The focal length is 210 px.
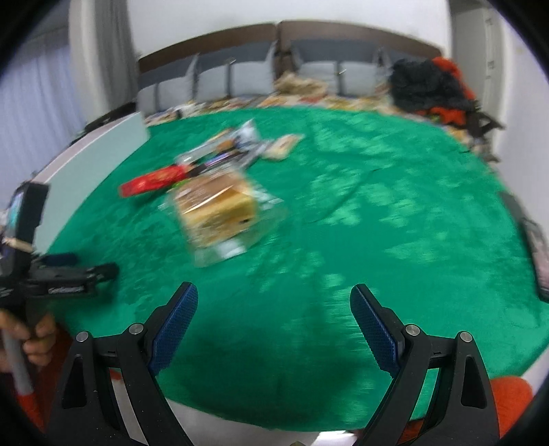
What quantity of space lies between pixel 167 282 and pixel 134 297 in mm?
37

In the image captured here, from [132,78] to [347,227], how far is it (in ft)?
7.253

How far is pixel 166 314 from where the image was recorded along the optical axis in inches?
3.02

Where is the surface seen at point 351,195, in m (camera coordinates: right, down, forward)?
(0.097, -0.039, 0.242)

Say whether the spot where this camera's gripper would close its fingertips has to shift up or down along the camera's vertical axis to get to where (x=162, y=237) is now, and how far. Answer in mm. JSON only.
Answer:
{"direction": "up", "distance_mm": 25}

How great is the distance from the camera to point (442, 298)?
0.135 m

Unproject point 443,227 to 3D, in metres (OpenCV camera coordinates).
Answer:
(0.208, 0.000, 0.194)

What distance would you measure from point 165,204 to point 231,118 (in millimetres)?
377

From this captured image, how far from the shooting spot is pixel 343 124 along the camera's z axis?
0.435 m

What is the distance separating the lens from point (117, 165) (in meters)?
0.396

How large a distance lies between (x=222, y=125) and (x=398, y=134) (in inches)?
17.19

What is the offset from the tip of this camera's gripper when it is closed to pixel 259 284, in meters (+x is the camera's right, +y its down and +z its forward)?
(-0.010, 0.010, 0.037)

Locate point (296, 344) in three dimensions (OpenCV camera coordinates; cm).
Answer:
(1.8, 8.2, 13.0)

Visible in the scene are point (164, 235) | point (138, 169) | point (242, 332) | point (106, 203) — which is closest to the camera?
point (242, 332)

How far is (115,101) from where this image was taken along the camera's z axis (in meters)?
1.253

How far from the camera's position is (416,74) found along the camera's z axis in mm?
713

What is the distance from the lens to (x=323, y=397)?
0.101m

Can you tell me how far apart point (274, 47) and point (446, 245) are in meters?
1.523

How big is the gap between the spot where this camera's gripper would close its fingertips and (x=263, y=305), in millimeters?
33

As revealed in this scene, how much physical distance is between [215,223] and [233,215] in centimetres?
1.5

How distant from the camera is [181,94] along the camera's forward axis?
46.84 inches

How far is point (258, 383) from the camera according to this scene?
0.368ft

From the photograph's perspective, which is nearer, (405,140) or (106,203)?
(106,203)

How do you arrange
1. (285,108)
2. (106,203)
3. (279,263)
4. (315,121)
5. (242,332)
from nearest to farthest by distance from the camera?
1. (242,332)
2. (279,263)
3. (106,203)
4. (315,121)
5. (285,108)

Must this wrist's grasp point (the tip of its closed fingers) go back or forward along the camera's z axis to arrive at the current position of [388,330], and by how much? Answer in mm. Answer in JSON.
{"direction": "back", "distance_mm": 62}

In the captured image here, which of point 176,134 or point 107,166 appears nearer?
point 107,166

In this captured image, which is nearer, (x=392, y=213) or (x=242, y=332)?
(x=242, y=332)
